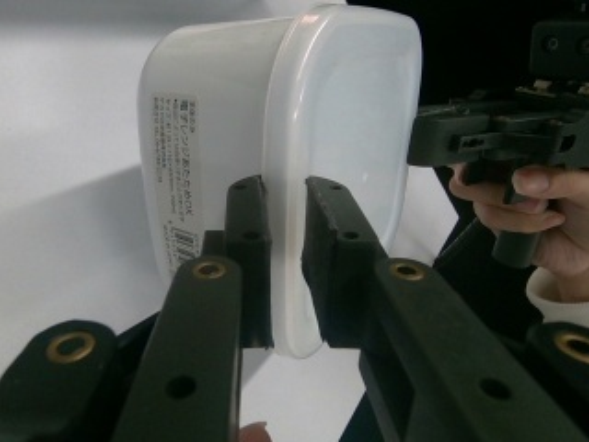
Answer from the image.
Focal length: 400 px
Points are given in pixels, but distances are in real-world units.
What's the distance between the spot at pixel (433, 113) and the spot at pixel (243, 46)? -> The distance is about 11.6 cm.
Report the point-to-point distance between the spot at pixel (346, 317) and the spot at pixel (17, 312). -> It comes to 12.2 cm.
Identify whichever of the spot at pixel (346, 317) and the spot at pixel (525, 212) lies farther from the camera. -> The spot at pixel (525, 212), it's more distant.
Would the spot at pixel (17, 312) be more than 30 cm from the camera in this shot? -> nope
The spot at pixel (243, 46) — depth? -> Estimated at 12.9 cm.
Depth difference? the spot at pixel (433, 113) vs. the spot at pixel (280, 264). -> Depth difference is 9.2 cm.
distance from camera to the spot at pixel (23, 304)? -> 13.8 cm or so.
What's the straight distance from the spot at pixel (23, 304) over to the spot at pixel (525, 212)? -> Estimated: 26.6 cm.
